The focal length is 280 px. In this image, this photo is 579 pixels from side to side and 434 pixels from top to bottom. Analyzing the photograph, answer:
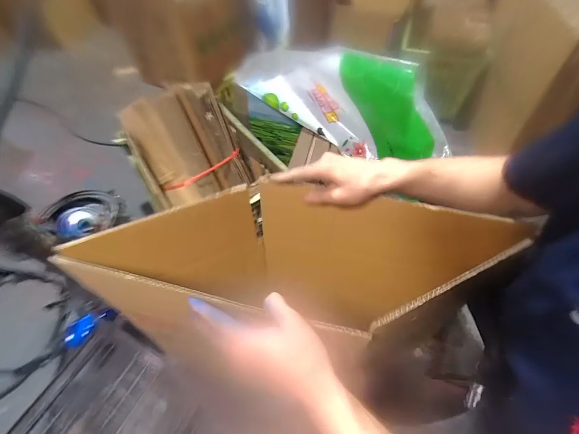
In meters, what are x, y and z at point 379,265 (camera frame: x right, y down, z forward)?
(0.165, 0.088, 0.504)

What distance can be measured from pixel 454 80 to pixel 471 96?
0.128 m

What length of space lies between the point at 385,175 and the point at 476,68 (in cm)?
96.7

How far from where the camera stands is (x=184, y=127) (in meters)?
0.780

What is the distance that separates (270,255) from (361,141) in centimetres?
37.9

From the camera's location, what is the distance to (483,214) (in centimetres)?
38.2

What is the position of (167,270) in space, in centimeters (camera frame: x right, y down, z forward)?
(-21.1, 9.3, 47.9)

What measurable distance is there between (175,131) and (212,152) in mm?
123

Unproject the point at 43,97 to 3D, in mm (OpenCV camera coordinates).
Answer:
(-1113, -541, 1256)

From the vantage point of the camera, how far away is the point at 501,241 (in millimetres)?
436

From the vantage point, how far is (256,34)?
1.109m

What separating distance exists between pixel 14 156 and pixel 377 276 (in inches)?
56.17

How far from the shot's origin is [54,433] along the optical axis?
2.036 ft

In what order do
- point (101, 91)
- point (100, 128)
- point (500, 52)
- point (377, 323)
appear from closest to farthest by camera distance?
1. point (377, 323)
2. point (500, 52)
3. point (100, 128)
4. point (101, 91)

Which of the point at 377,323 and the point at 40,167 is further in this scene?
the point at 40,167

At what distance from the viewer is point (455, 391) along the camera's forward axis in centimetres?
56.2

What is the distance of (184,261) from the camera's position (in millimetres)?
491

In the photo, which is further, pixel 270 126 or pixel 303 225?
pixel 270 126

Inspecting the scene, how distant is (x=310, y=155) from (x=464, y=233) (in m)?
0.398

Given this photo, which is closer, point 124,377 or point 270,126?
point 124,377

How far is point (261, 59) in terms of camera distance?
34.48 inches

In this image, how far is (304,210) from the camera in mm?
479

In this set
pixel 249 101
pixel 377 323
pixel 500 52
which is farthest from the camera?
pixel 500 52
